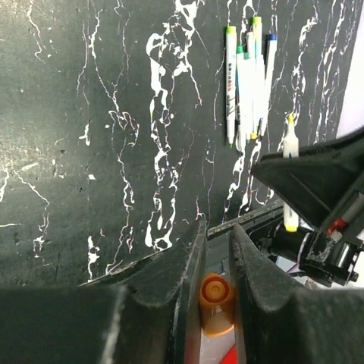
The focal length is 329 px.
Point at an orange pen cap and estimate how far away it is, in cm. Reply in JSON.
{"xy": [216, 302], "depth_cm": 10.4}
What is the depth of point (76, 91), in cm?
23.6
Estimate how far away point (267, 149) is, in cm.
48.7
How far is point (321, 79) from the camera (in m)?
0.582
